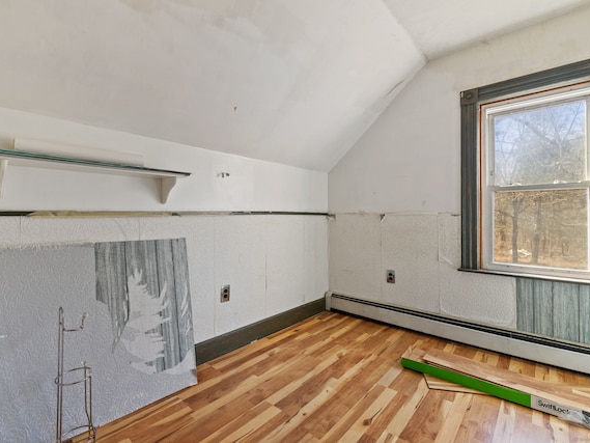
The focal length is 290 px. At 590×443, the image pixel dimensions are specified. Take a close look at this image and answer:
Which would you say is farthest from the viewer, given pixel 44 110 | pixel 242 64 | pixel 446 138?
pixel 446 138

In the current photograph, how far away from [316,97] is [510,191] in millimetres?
1678

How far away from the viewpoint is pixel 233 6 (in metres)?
1.46

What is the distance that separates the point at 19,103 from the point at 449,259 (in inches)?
116

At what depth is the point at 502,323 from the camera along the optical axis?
2.24 meters

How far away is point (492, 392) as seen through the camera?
1699 millimetres

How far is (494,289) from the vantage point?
2.27m

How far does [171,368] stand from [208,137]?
4.95 feet

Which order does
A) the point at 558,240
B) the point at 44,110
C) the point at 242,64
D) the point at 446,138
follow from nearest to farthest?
the point at 44,110, the point at 242,64, the point at 558,240, the point at 446,138

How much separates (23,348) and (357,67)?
2.57 meters

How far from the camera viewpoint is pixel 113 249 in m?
1.64

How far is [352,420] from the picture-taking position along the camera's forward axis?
151cm

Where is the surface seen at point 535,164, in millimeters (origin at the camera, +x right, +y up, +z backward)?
(1794, 425, -2171)

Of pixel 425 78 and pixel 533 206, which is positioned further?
pixel 425 78

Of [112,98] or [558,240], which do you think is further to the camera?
[558,240]

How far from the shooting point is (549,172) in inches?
83.4

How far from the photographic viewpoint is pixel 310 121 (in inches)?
97.0

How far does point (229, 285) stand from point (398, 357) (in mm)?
1377

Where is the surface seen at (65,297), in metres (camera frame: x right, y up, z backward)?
(-1.13, -0.37, -1.45)

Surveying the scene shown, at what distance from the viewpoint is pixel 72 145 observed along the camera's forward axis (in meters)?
1.45

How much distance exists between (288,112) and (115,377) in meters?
2.01

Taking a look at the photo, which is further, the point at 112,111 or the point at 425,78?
the point at 425,78

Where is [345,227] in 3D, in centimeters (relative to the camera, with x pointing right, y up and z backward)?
(54, -7, -313)
